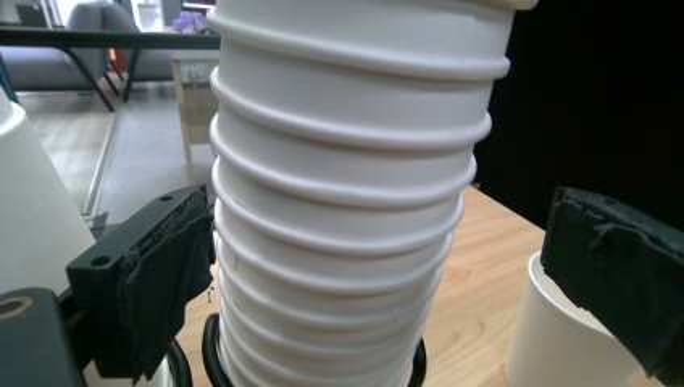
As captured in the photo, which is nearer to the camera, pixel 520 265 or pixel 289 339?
pixel 289 339

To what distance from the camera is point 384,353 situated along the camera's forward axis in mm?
120

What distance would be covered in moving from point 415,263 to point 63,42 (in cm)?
109.3

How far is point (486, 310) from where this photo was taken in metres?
0.357

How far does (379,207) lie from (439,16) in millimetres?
44

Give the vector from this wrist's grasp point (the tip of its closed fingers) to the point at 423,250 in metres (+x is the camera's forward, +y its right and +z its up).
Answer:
(-0.009, 0.014, -0.010)

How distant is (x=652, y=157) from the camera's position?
3.047 ft

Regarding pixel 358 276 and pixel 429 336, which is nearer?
pixel 358 276

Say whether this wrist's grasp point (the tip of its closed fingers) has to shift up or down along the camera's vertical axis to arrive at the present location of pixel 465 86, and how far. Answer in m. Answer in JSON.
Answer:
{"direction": "up", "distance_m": 0.031}

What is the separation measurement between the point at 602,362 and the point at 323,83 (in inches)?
9.92

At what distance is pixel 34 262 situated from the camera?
79 mm

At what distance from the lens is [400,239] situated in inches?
3.72

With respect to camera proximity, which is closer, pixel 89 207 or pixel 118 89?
pixel 89 207

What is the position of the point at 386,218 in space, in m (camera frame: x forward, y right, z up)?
(0.090, 0.012, -0.007)

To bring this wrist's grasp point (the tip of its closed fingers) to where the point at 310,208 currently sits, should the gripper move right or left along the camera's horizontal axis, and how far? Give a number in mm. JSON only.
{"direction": "left", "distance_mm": 18}

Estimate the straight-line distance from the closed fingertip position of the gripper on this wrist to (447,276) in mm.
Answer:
320

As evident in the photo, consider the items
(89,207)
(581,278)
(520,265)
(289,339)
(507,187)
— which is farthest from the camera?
(89,207)

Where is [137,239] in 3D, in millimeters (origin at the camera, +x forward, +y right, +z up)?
(66, -38, -9)

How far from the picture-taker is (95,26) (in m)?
2.676

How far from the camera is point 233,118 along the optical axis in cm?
7.6

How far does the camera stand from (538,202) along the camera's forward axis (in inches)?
49.40

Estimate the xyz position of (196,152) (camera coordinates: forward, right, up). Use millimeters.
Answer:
(1575, -651, 183)

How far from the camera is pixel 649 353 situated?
0.221ft

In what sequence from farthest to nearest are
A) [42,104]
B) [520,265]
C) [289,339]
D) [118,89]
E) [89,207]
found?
[118,89], [42,104], [89,207], [520,265], [289,339]

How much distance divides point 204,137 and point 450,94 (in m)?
1.548

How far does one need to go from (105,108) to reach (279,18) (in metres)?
3.410
